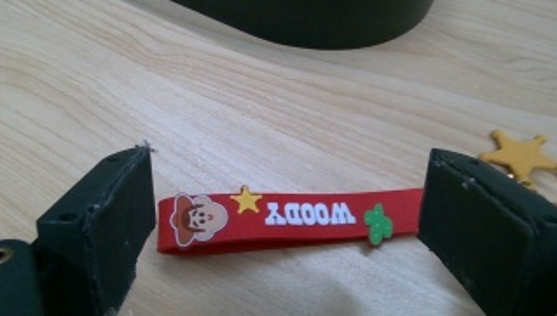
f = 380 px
1. How far apart, point to point, are the surface at (74, 308) and the surface at (402, 311) in inches?
The surface at (402, 311) lies at a distance from the surface at (74, 308) of about 3.9 inches.
2. Need depth of the red Woody strap near (288, 217) from the camera. I need it in inches.
In camera coordinates, the red Woody strap near (288, 217) has a depth of 5.0 inches.
3. How long would a straight line from the red Woody strap near (288, 217) to the gold star charm near (521, 154) be in inches?
The vector from the red Woody strap near (288, 217) to the gold star charm near (521, 154) has a length of 4.1 inches.
4. farther from camera: the surface at (402, 311) or the gold star charm near (521, 154)?
Comparing how far the surface at (402, 311) and the gold star charm near (521, 154) are from the camera, the farther is the gold star charm near (521, 154).
5. In terms of depth, which comes first from the camera: the surface at (405, 161) or the surface at (404, 7)?
The surface at (405, 161) and the surface at (404, 7) differ in depth, and the closer of them is the surface at (405, 161).
